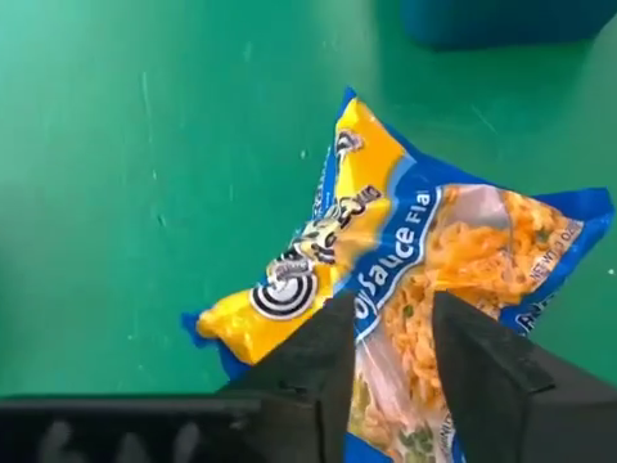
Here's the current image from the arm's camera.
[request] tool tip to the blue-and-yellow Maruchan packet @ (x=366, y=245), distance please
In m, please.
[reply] 0.039 m
